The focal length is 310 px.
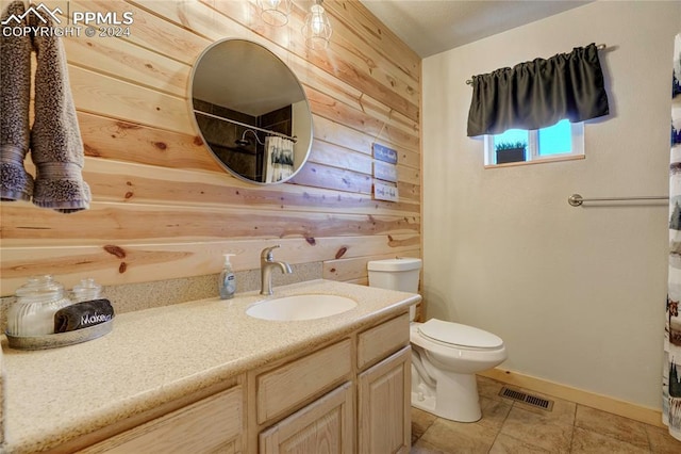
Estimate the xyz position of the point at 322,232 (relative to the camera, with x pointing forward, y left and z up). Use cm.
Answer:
(169, 10, -3)

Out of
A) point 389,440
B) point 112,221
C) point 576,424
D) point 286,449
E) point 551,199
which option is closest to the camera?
point 286,449

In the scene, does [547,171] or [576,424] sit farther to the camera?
[547,171]

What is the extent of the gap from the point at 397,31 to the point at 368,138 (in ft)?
2.87

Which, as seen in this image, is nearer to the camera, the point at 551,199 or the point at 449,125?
the point at 551,199

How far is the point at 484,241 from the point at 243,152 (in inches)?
71.4

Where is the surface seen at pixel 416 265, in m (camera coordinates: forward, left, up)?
(2.02, -0.50, -0.25)

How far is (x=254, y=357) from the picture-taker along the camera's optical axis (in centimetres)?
71

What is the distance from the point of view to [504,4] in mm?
1941

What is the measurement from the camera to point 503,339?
220 centimetres

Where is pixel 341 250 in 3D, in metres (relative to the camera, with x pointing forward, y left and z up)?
(1.80, 0.00, -0.14)

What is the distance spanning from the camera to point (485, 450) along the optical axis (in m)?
1.52

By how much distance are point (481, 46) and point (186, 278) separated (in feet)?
8.22

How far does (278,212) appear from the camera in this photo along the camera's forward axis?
1.46 meters

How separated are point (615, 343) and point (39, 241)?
274 cm

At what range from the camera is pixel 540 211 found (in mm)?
2080

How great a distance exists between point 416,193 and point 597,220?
117 cm

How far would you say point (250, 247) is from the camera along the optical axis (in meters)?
1.34

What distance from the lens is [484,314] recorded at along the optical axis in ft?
7.46

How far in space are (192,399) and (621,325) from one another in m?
2.32

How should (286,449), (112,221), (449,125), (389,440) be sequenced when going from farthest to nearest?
(449,125) > (389,440) > (112,221) > (286,449)

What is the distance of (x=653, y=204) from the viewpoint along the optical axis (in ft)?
5.73
